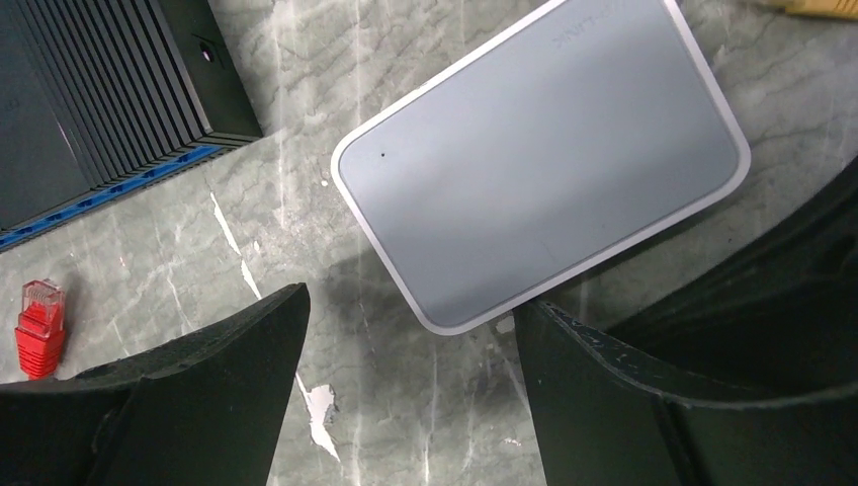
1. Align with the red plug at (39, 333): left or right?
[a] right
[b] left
[b] left
